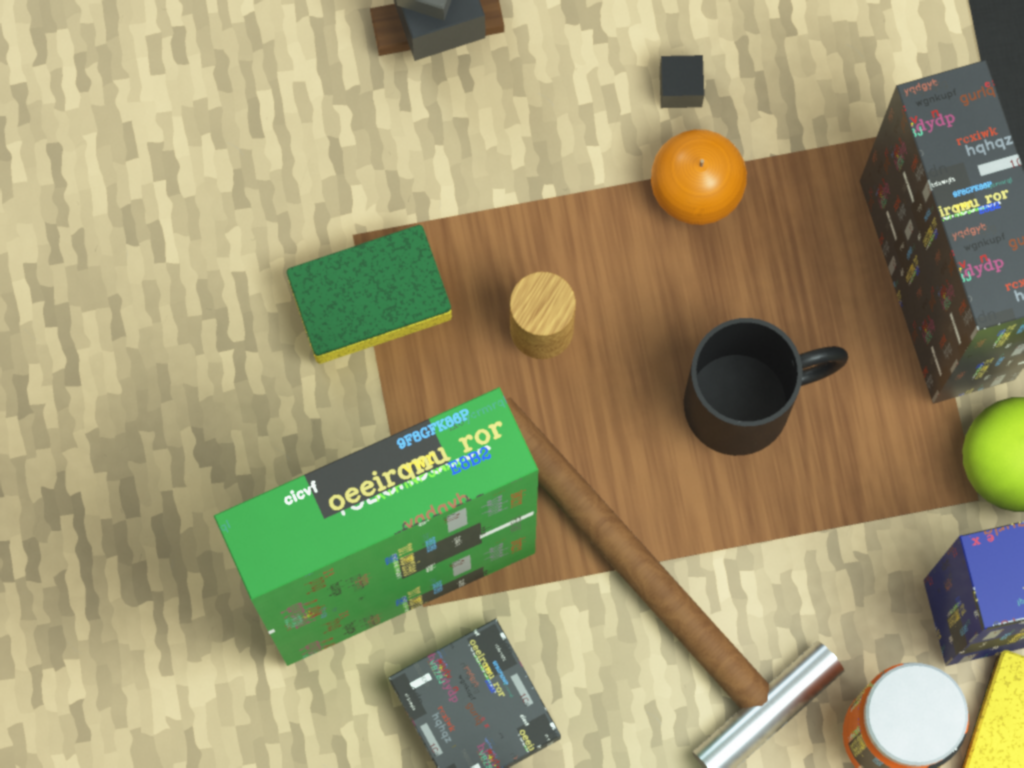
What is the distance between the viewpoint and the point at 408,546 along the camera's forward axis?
76.16 inches

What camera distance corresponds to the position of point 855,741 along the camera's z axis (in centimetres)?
209.1

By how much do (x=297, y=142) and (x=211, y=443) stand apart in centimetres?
21.5

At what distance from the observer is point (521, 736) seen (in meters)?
2.133

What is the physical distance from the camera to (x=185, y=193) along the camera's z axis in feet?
7.336

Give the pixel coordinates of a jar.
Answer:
(906, 719)

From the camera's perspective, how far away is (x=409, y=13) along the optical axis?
219.0 centimetres

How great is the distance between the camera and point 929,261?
207.5 cm

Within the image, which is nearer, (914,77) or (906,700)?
(906,700)

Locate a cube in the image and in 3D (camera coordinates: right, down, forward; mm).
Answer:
(681, 81), at (114, -204, 2222)

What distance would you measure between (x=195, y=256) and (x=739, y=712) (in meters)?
0.477

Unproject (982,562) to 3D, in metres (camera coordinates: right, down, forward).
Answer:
(0.285, 0.108, 1.999)

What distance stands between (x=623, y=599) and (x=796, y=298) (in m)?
0.236

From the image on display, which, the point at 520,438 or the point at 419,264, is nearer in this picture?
the point at 520,438

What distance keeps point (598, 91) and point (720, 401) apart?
231 mm

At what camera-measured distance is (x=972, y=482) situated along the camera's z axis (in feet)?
7.076

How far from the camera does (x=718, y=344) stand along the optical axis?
215.9 cm

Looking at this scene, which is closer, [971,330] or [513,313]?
[971,330]

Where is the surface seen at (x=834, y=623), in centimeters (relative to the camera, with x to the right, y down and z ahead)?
(21.3, 15.8, 217.5)
